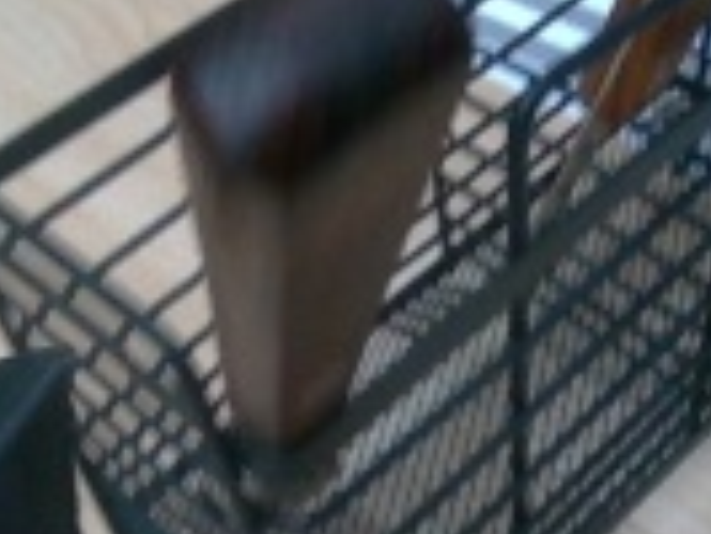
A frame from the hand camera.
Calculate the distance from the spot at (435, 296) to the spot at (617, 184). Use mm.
163 millimetres
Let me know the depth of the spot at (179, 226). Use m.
0.358 metres
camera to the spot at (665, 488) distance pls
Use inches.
10.9 inches
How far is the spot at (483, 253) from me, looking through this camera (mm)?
330 millimetres
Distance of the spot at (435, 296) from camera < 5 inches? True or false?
false
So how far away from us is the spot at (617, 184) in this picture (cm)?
16.2 centimetres
